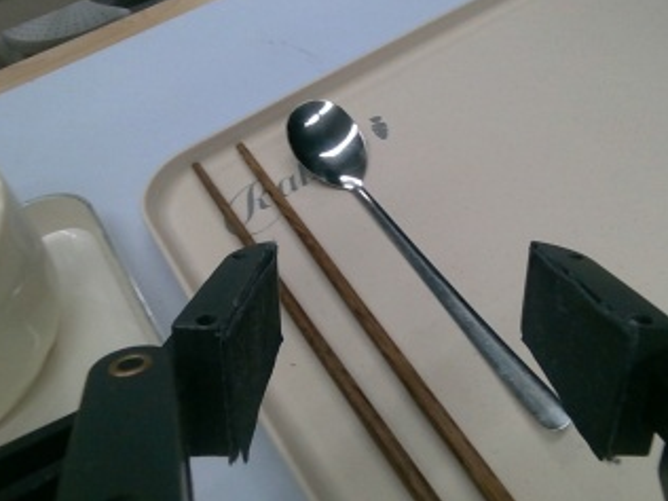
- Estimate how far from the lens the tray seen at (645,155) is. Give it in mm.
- about 205 millimetres
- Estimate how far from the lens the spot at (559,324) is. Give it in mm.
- about 87 millimetres
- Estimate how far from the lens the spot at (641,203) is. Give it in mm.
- about 189 millimetres
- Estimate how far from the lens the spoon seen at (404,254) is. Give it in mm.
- about 193 millimetres
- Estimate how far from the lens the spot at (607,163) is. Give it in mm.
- about 206 millimetres
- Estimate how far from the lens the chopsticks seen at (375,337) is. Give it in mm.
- about 170 millimetres
